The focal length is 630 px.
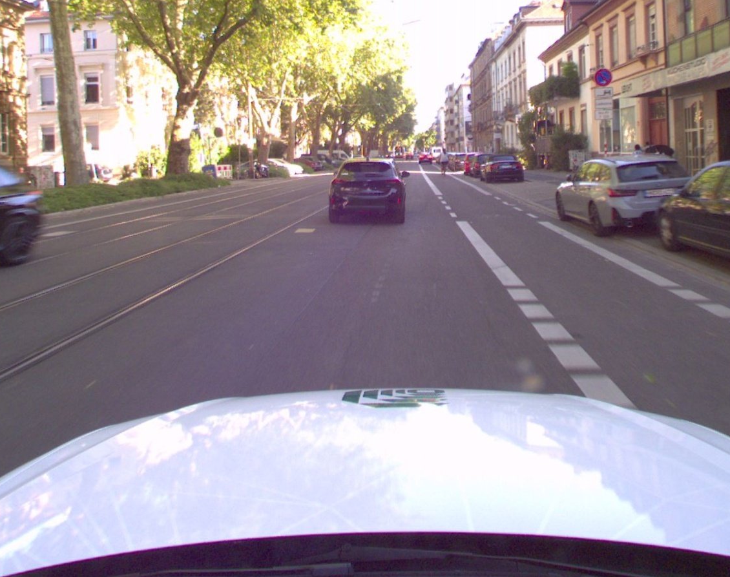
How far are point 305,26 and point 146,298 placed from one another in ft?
92.3

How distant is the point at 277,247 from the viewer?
10.2 metres

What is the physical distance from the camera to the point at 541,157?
41.2 metres

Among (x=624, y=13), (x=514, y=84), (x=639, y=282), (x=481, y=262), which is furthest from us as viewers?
(x=514, y=84)

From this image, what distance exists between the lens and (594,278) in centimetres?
751

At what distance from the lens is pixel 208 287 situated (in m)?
7.19

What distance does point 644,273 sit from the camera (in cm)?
788

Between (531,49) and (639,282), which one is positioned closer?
(639,282)

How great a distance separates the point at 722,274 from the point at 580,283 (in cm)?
192

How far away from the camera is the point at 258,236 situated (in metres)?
11.7

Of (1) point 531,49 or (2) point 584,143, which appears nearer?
(2) point 584,143

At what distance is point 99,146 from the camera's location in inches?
1852

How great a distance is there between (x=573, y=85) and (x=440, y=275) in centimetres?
3131

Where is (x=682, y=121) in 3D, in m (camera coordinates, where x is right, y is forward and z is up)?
(11.87, 22.25, 6.07)

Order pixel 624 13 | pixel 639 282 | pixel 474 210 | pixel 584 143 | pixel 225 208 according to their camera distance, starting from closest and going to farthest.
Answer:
pixel 639 282
pixel 474 210
pixel 225 208
pixel 624 13
pixel 584 143

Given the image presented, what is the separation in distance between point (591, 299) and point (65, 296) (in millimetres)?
5533

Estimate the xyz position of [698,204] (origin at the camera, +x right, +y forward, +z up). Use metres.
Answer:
(4.50, 8.26, 1.12)

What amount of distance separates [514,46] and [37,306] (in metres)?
57.2

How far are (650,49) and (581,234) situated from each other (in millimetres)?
16927

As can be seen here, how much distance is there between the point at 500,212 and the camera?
16.3m

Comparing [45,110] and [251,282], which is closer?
[251,282]

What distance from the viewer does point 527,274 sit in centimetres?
775

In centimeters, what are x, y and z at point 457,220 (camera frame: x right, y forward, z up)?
(213, 1422, 156)
